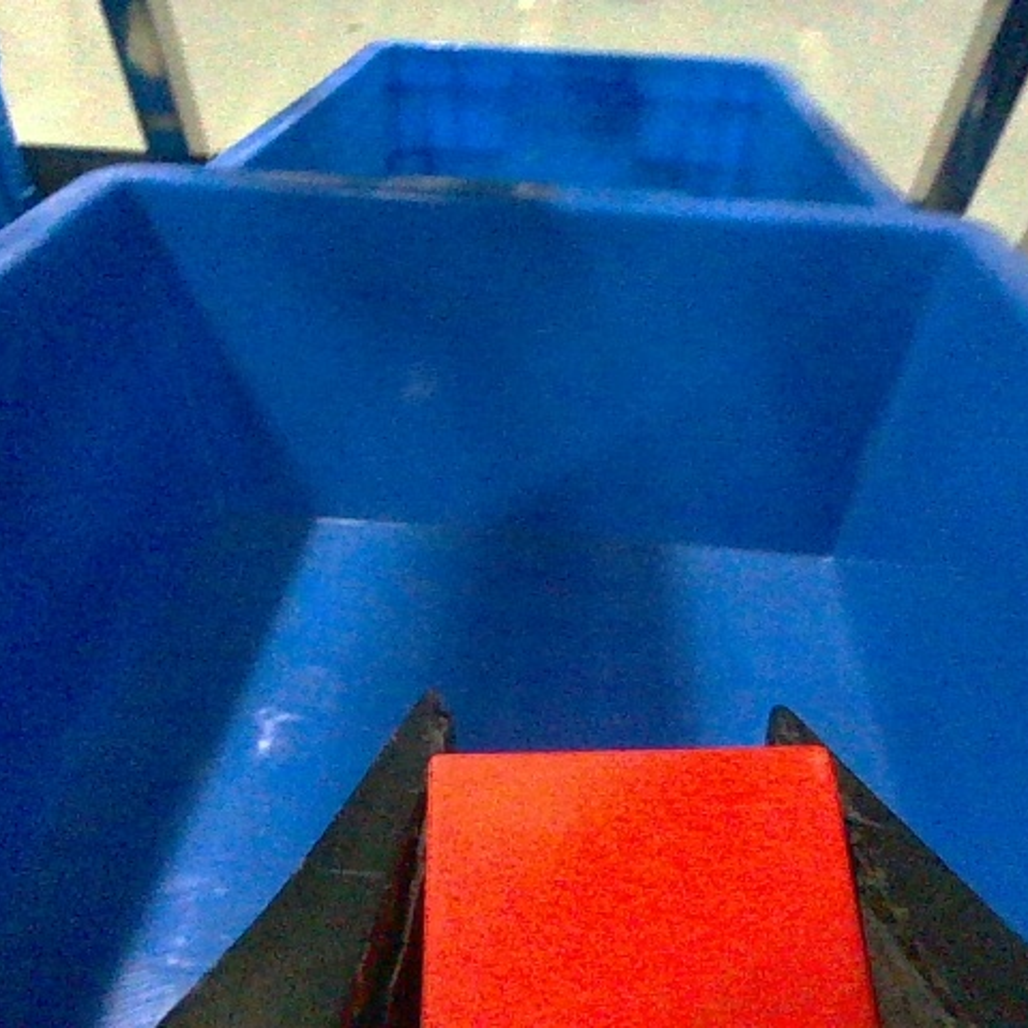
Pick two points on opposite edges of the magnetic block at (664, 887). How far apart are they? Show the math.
Physical span ≈ 3.5 cm
Edge pixels: (427, 887), (851, 887)
Apparent span = 851 − 427 = 424 px
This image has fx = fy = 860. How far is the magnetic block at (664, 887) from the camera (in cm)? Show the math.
Distance from the camera = focal length × physical span / apparent span = 860 × 3.5 / 424 = 7.1 cm
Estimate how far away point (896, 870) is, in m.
0.07
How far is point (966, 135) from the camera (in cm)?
68.9
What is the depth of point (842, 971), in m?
0.07
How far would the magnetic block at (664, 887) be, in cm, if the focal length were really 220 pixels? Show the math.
Distance from the camera = focal length × physical span / apparent span = 220 × 3.5 / 424 = 1.8 cm
